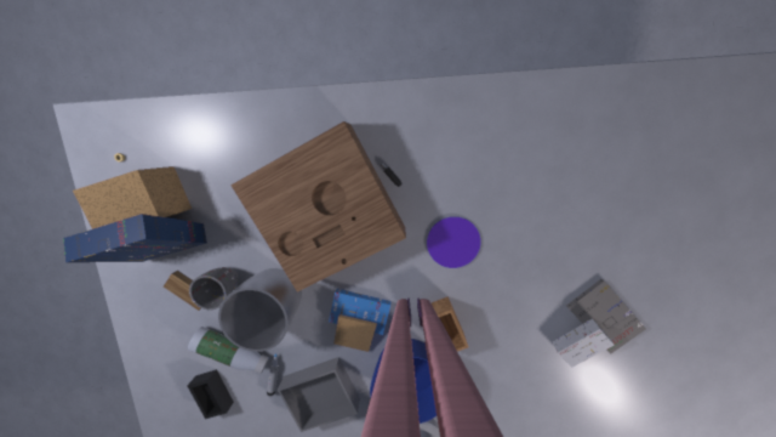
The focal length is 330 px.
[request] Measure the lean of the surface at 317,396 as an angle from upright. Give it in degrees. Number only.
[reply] 90
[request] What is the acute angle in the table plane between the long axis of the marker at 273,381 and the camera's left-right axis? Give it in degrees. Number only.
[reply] 79
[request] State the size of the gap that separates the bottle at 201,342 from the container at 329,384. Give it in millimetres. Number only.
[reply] 40
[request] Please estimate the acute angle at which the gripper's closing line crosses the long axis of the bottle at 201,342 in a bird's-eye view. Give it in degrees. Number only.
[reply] 24
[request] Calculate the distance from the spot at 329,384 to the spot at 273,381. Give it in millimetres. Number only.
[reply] 106
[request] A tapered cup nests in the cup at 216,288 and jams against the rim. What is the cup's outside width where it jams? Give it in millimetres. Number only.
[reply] 55
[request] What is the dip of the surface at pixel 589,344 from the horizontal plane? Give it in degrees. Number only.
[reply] 9
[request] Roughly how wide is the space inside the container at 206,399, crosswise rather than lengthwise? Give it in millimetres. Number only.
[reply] 33
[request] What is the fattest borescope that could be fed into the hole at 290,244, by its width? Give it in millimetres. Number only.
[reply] 40
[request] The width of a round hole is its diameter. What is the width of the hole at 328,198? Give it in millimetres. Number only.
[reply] 52
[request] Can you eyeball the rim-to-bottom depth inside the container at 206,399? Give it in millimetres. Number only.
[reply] 21
